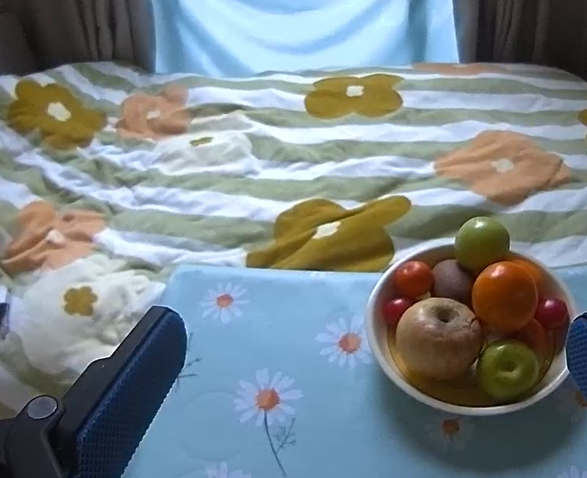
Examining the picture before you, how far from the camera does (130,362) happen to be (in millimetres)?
96

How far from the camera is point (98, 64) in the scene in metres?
1.404

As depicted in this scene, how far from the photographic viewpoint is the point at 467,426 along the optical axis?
33.7 cm

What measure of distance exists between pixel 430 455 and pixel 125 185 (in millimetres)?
917

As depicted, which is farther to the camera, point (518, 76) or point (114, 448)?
point (518, 76)

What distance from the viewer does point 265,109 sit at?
1.146m

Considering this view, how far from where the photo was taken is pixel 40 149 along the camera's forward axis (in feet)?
3.418

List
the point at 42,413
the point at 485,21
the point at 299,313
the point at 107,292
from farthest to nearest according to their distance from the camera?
the point at 485,21 > the point at 107,292 > the point at 299,313 > the point at 42,413

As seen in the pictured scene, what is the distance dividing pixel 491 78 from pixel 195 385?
114.3cm

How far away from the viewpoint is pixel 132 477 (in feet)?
1.124

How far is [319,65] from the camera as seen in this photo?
156.8cm

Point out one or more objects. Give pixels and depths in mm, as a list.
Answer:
- brownish apple [438, 337]: 332 mm
- bed [308, 159]: 994 mm
- white bowl [393, 374]: 353 mm

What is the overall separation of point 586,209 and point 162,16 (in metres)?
1.519

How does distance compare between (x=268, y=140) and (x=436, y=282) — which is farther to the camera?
(x=268, y=140)

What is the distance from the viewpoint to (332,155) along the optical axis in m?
0.989

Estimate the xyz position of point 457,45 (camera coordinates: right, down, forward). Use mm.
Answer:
(563, -677, 1412)

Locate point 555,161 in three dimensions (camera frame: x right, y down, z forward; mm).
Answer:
(558, -159, 846)

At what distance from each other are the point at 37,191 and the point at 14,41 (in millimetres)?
759
